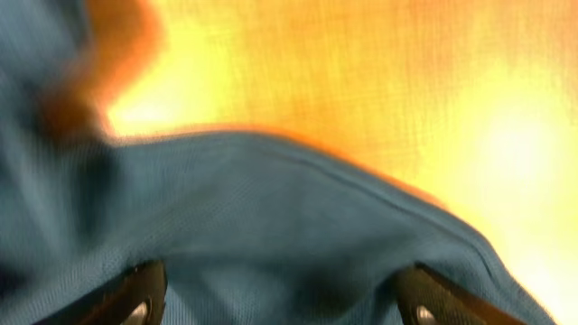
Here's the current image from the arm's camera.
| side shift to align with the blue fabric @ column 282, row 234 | 1 mm to the left |
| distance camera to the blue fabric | 94 mm |
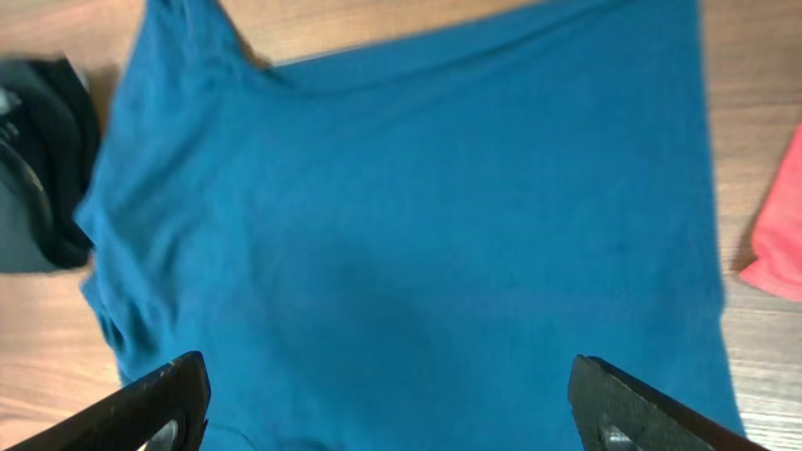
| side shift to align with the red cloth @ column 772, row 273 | 309 mm to the right |
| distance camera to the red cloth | 333 mm |
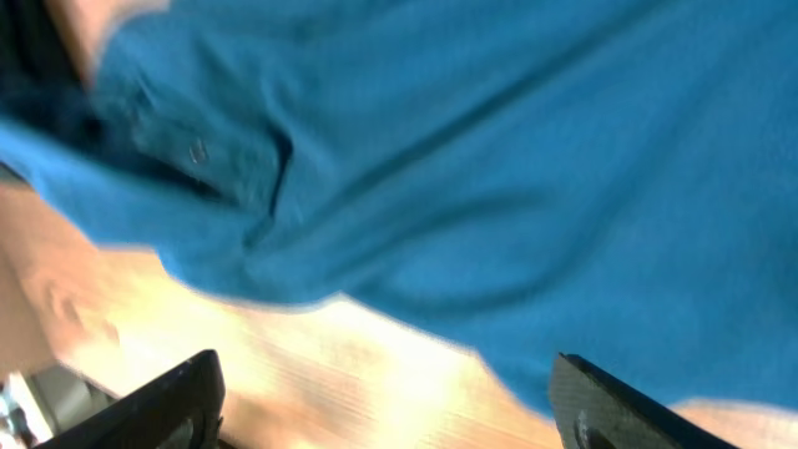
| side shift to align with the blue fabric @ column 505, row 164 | 62 mm to the right |
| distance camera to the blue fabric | 230 mm |
